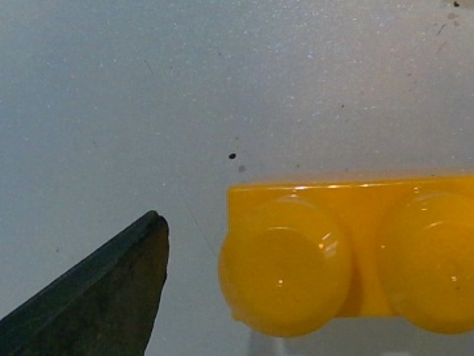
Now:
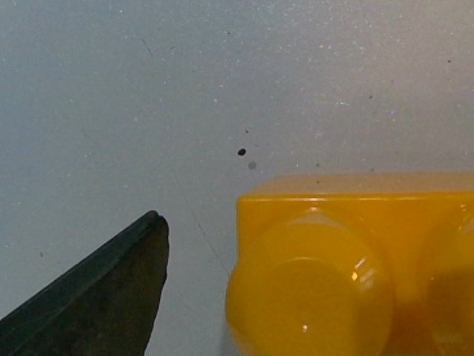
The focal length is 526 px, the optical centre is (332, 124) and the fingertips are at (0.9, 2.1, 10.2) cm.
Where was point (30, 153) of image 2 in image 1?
[46, 161]
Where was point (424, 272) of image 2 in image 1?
[379, 243]
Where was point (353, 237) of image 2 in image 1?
[322, 215]
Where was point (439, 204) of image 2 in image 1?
[393, 189]
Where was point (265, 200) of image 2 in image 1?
[251, 189]
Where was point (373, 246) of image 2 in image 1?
[338, 223]
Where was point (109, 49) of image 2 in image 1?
[116, 69]
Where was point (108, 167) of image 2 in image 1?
[114, 173]
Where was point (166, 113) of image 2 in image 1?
[166, 124]
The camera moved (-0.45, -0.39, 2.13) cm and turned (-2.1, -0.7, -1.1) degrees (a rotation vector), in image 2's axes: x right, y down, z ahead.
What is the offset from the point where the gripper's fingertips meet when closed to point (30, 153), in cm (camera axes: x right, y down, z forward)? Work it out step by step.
In image 1: (46, 161)
Lens distortion: small
With the camera's turn undone = (46, 161) rotated by (2.1, 0.7, 1.1) degrees = (54, 136)
Disparity in x = 54 - 30 = 24 px
Pixels from centre = 54 - 332 = -278 px
Depth = (focal length * move right - pixels from centre * move ahead) / disparity = (526 * (-0.45) - (-278) * 2.13) / 24 = (-236.7 - (-592.14)) / 24 = 355.44 / 24 = 14.8 cm
Right of the camera = (x - centre x) * depth / focal length = (30 - 332) * 14.8 / 526 = -8.5 cm
Down from the camera = (y - centre y) * depth / focal length = (153 - 124) * 14.8 / 526 = 0.8 cm
From the fingertips = (right, down, depth) - fingertips = (-8.5, 0.8, 14.8) - (0.9, 2.1, 10.2) = (-9.4, -1.3, 4.6) cm
Would closing now pinch that exact spot? no
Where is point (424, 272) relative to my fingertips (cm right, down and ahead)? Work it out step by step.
In image 1: (379, 243)
Lens distortion: small
With the camera's turn undone = (379, 243) rotated by (2.1, 0.7, 1.1) degrees = (383, 224)
Disparity in y = 224 - 272 = -48 px
Pixels from centre = 224 - 124 = 100 px
Depth = (focal length * move down - pixels from centre * move ahead) / disparity = (526 * (-0.39) - 100 * 2.13) / (-48) = (-205.14 - 213) / (-48) = -418.14 / (-48) = 8.7 cm
Right of the camera = (x - centre x) * depth / focal length = (424 - 332) * 8.7 / 526 = 1.5 cm
Down from the camera = (y - centre y) * depth / focal length = (272 - 124) * 8.7 / 526 = 2.4 cm
From the fingertips = (right, down, depth) - fingertips = (1.5, 2.4, 8.7) - (0.9, 2.1, 10.2) = (0.6, 0.3, -1.5) cm
Would closing now pinch that exact spot? yes
